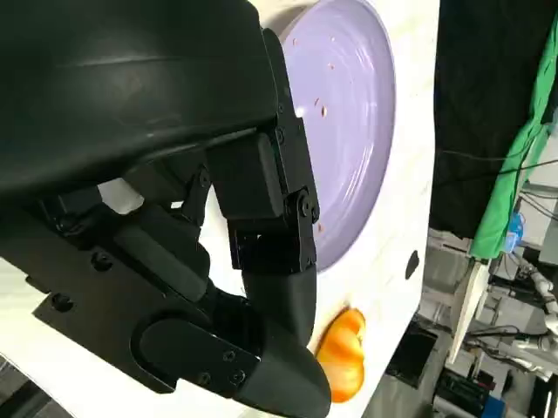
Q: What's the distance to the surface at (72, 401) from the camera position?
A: I'd say 0.170m.
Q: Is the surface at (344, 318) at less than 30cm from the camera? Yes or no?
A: No
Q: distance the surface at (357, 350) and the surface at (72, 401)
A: ~0.305m
